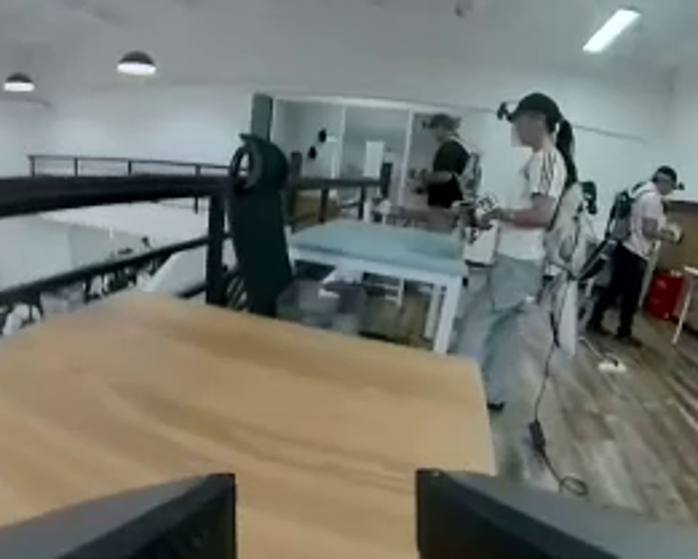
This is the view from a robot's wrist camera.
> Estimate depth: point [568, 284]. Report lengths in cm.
~167.3 cm
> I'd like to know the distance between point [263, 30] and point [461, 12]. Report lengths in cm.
~288.0 cm
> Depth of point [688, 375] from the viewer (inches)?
~108.9 in
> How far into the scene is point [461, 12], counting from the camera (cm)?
~472.1 cm
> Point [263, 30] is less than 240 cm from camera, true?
no
